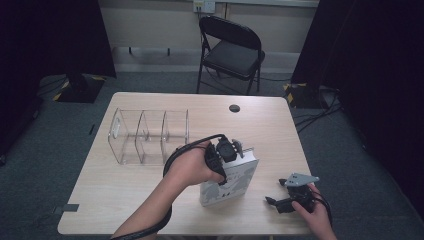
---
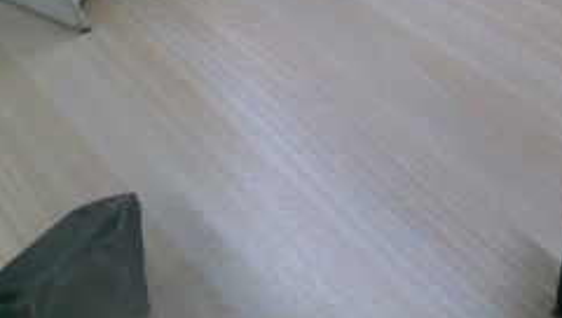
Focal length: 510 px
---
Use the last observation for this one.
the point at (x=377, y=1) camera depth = 14.5 cm.
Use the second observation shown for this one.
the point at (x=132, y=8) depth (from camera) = 14.8 cm.
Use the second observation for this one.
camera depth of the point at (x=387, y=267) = 10.4 cm.
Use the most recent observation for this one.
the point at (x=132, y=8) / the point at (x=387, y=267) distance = 10.1 cm.
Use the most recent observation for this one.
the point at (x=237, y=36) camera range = 14.0 cm.
